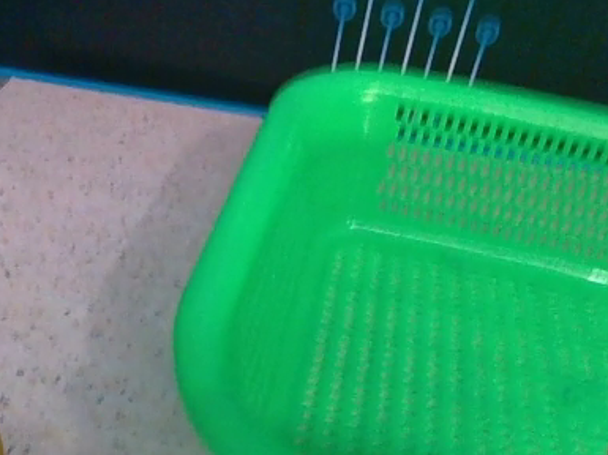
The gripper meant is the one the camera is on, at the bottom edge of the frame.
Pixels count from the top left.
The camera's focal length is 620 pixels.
Q: Which way should I jog the tool to line it up with the bright green plastic basket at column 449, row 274, left or right?
A: right
Q: How far to go forward till I'm level with the bright green plastic basket (centimeters)? Digits only.
A: 24.8
